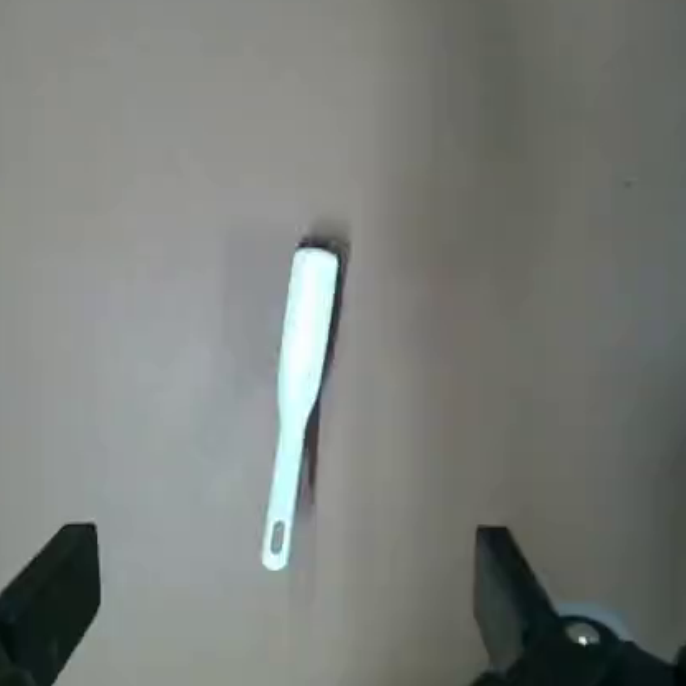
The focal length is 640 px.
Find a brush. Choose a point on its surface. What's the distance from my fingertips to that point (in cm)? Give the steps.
Where the fingertips would meet: at (290, 536), depth ≈ 15.6 cm
Brush: at (297, 393), depth ≈ 56.5 cm
Forward = object depth − fingertip depth = 56.5 − 15.6 = 40.9 cm
Right of the fingertips ≈ -1.5 cm
Down from the fingertips ≈ 0.6 cm
Distance = √(forward² + right² + down²) = √(40.9² + (-1.5)² + 0.6²) = 40.9 cm
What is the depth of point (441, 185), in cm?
58.5
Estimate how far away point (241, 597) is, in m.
0.639
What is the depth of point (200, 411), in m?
0.615
